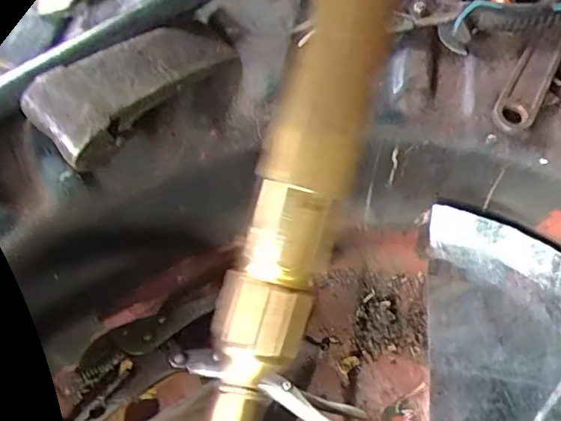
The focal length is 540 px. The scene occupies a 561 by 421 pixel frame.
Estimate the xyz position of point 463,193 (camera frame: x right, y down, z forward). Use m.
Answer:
(0.156, -0.014, 0.458)

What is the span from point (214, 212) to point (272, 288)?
0.289 m

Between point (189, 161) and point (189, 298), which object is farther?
point (189, 298)

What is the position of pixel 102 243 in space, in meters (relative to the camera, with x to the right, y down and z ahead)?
(-0.136, 0.025, 0.413)

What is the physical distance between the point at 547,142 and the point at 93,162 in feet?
1.084

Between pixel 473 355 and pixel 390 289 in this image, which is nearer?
pixel 473 355

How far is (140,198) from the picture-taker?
403mm

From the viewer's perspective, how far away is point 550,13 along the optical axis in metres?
0.414

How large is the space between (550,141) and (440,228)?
0.112 metres

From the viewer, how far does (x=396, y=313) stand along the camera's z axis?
1.593 ft

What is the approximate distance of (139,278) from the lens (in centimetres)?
46.6

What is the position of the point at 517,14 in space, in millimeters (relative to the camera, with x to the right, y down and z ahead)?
(186, -153, 420)

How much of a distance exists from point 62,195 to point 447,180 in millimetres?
297

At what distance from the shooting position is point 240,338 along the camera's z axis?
0.569ft

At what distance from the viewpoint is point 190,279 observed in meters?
0.482

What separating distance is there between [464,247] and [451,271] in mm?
23

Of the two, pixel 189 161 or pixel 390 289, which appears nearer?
pixel 189 161

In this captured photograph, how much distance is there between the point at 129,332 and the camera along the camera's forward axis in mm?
427

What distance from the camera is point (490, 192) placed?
0.444m

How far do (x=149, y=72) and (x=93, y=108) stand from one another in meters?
0.051

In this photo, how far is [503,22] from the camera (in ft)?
1.393
